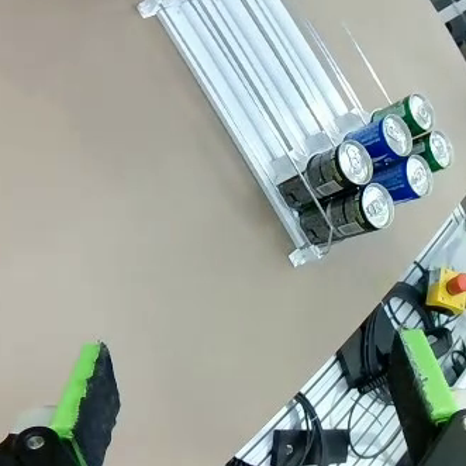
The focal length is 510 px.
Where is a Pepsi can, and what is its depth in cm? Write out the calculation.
Pixel: (386, 138)
Opposite edges: (371, 122), (391, 162)
Apparent span = √((391 − 371)² + (162 − 122)²) = 45 px
True span ≈ 5.3 cm
Depth = focal length × true span ÷ apparent span = 510 × 5.3 ÷ 45 = 60.1 cm
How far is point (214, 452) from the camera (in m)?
0.516
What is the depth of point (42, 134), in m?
0.502
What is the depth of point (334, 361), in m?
0.813
